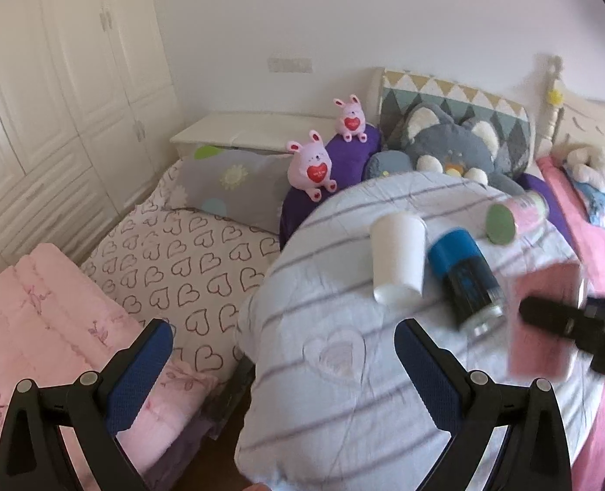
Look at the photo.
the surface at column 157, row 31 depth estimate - 1154 mm
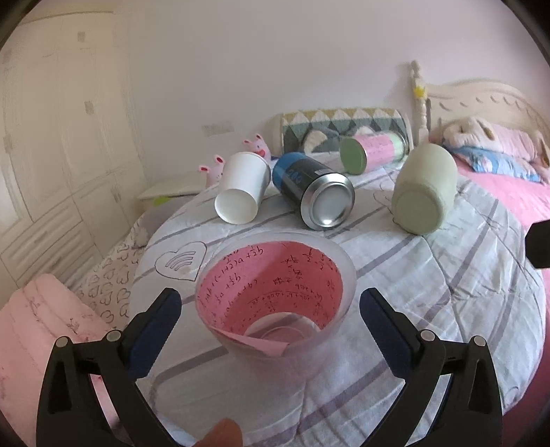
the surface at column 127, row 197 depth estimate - 1596 mm
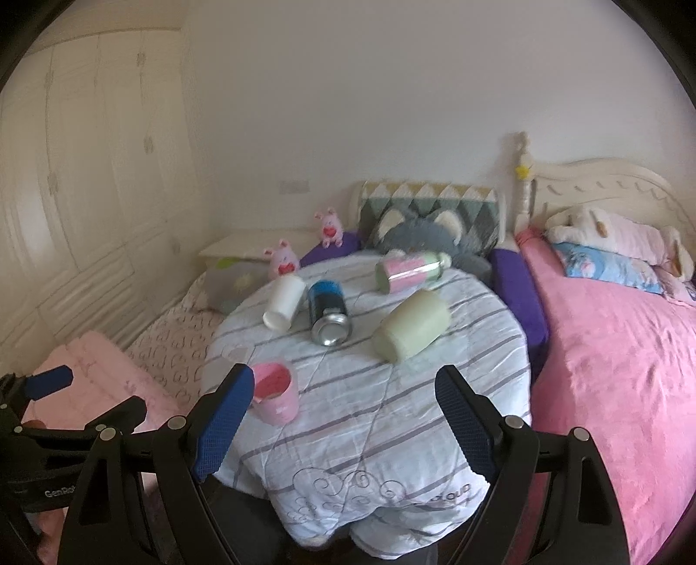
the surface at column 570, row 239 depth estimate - 797 mm
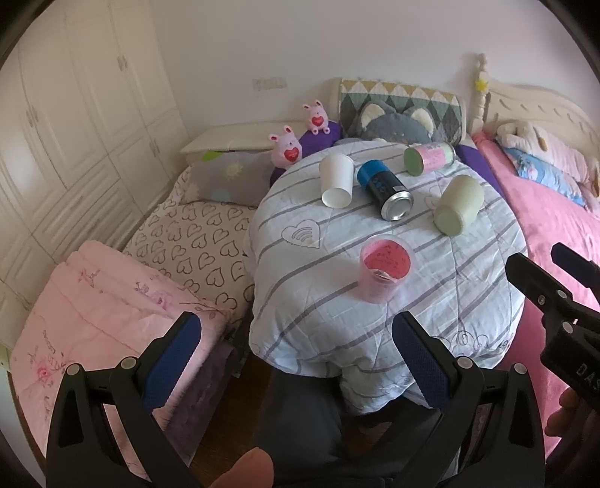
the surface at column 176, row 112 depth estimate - 1578 mm
